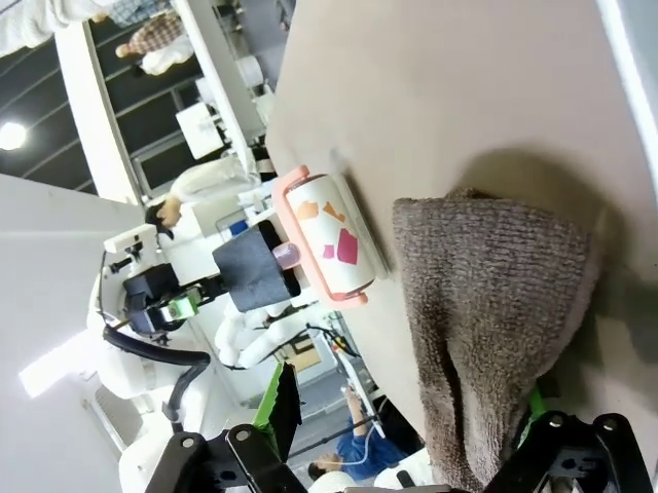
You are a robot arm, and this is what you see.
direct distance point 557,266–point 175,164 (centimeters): 576.4
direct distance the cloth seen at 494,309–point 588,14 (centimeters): 9.3
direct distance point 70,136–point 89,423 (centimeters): 444.0
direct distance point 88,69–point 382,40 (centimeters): 632.2
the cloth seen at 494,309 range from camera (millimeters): 110
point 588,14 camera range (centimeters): 6.3
